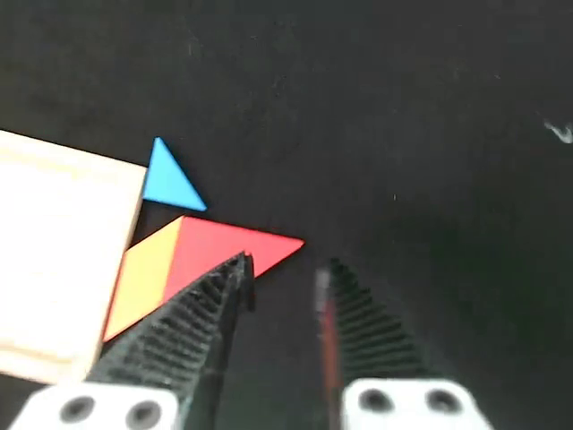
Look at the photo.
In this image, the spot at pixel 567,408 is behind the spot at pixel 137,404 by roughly 17.2cm.
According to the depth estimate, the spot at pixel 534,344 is 24.5cm from the camera.
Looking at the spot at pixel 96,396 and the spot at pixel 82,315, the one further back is the spot at pixel 82,315.
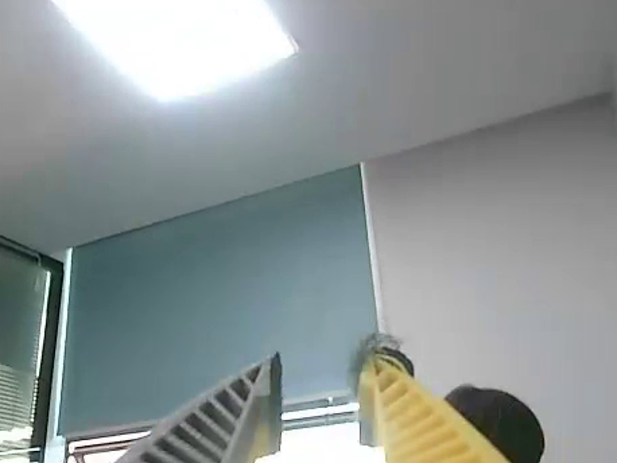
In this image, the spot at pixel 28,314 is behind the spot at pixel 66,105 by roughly 94.4cm.
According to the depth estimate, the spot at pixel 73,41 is 204.4cm from the camera.
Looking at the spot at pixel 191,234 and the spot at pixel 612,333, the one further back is the spot at pixel 191,234.
